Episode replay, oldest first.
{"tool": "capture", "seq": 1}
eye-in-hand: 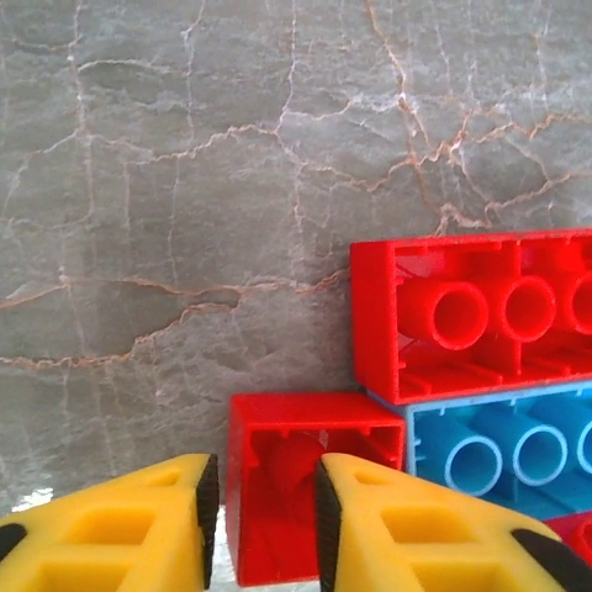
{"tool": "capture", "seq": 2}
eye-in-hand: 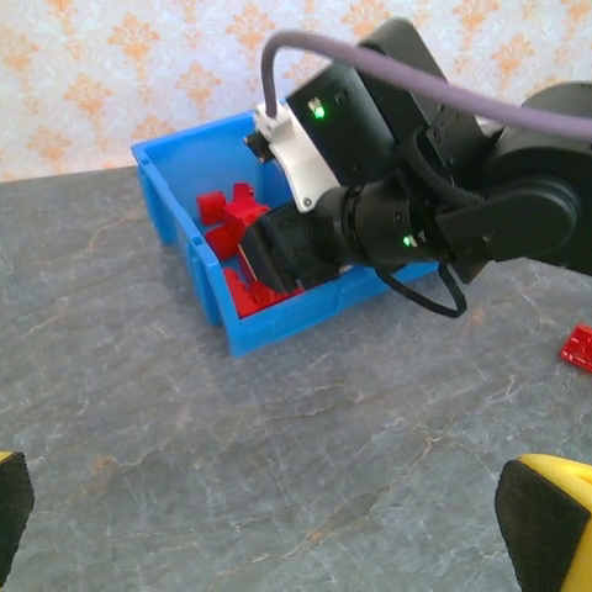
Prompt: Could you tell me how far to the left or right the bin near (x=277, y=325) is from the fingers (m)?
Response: right 0.011

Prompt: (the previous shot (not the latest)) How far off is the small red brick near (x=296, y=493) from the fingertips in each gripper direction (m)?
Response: right 0.006, down 0.001, back 0.003

